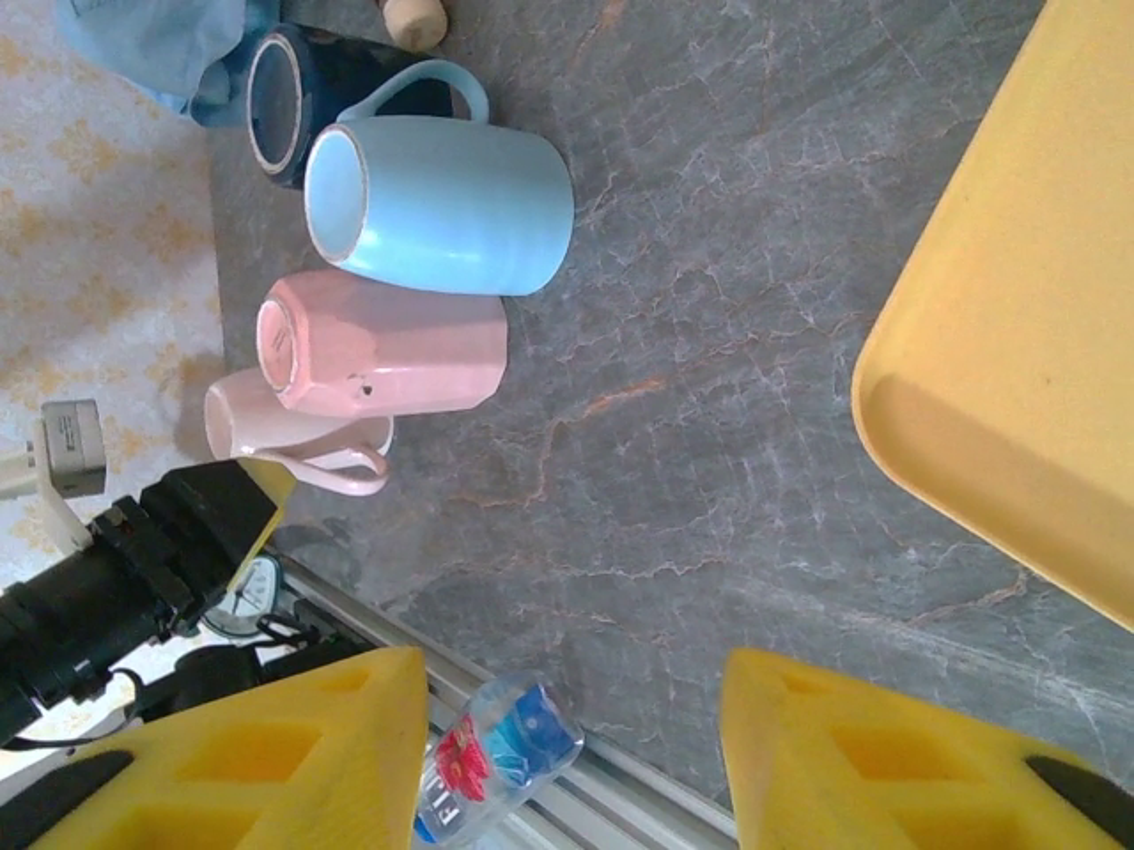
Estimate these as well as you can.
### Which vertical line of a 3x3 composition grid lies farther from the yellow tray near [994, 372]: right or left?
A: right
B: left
B

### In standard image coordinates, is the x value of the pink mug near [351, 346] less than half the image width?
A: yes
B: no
A

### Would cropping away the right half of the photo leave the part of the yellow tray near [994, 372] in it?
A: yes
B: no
B

